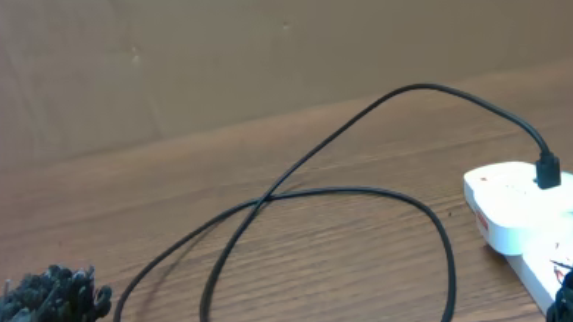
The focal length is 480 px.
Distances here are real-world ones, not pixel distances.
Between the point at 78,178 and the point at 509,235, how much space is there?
1.652 ft

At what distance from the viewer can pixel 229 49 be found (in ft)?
1.973

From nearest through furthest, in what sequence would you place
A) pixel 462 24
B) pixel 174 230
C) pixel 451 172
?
pixel 451 172 → pixel 174 230 → pixel 462 24

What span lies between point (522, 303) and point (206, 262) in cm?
24.4

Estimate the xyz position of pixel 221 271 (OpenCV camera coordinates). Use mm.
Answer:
(-51, 88, 399)

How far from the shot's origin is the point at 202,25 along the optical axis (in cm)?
58.8

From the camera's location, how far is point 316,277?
1.200 ft

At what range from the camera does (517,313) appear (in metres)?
0.294

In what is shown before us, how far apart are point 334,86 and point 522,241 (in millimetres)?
372

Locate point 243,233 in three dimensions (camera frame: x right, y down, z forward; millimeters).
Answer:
(-37, 63, 435)

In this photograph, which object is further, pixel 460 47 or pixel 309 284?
pixel 460 47

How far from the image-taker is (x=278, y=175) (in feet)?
1.658

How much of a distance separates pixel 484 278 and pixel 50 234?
417 mm

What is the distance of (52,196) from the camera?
1.921ft

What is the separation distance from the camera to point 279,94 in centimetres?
63.0

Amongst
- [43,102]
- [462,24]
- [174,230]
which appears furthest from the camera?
[43,102]

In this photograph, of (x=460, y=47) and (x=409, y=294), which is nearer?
(x=409, y=294)

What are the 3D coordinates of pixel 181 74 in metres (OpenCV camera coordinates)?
(-0.133, -0.112, 0.618)

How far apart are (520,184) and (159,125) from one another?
1.566 feet

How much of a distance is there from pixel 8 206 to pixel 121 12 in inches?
10.32

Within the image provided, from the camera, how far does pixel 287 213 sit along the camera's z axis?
44.5 cm

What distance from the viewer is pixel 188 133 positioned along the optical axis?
25.78 inches
